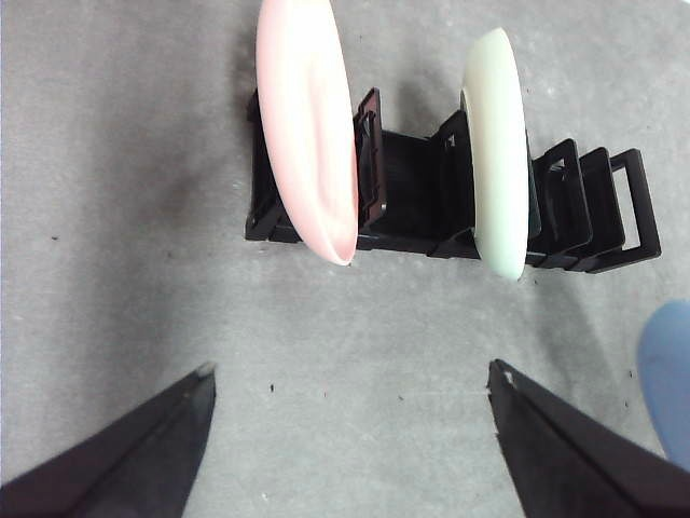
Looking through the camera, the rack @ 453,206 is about 44 cm away.
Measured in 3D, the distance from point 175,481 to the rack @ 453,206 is 38 cm.
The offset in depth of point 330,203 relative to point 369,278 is -8 cm.
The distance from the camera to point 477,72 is 35 cm.
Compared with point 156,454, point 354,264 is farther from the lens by 33 cm.
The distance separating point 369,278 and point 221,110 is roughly 19 cm.
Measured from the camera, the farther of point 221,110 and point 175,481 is point 221,110.
